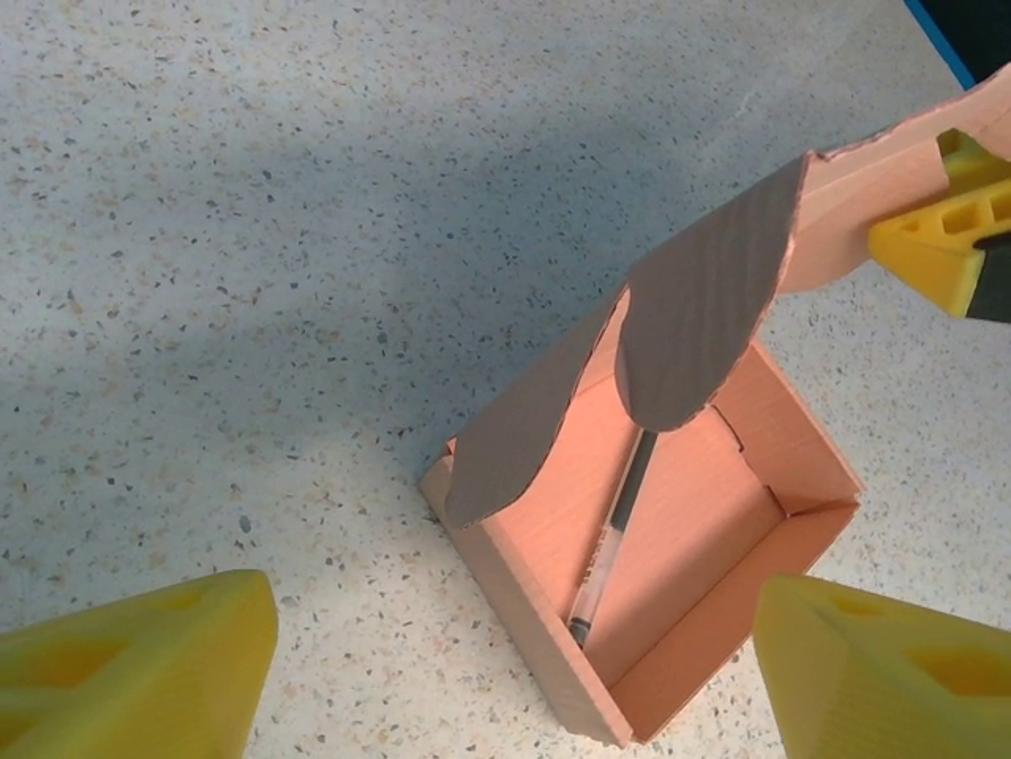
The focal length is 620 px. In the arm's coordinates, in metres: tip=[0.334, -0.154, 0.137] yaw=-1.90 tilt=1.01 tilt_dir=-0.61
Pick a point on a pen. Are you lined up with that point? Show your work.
Pen: pixel (602, 562)
Where the gripper would land if lowered straight down: (354, 649)
Error right in the picture ≈ 0.091 m
Error up in the picture ≈ 0.034 m
Picture right, in the arm's axes = (cos(yaw), sin(yaw)) = (cos(-1.90), sin(-1.90)) = (-0.323, -0.946)
Picture up, in the arm's axes = (-sin(yaw), cos(yaw)) = (0.946, -0.323)
Move = error right × picture right + error up × picture up = 0.091 × (-0.323, -0.946) + 0.034 × (0.946, -0.323) = (0.003, -0.097) m
New position = tip + move = (0.334, -0.154) + (0.003, -0.097) = (0.337, -0.251) m
Distance to move = √(0.003² + (-0.097)²) = 0.097 m
Lined up (within 0.02 m)? 0.097 ≥ 0.02, so no
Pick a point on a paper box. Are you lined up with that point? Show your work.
Paper box: pixel (749, 490)
Where the gripper would land if lowered straight down: (354, 649)
Error right in the picture ≈ 0.172 m
Error up in the picture ≈ 0.074 m
Picture right, in the arm's axes = (cos(yaw), sin(yaw)) = (cos(-1.90), sin(-1.90)) = (-0.323, -0.946)
Picture up, in the arm's axes = (-sin(yaw), cos(yaw)) = (0.946, -0.323)
Move = error right × picture right + error up × picture up = 0.172 × (-0.323, -0.946) + 0.074 × (0.946, -0.323) = (0.014, -0.187) m
New position = tip + move = (0.334, -0.154) + (0.014, -0.187) = (0.348, -0.341) m
Distance to move = √(0.014² + (-0.187)²) = 0.188 m
Lined up (within 0.02 m)? 0.188 ≥ 0.02, so no
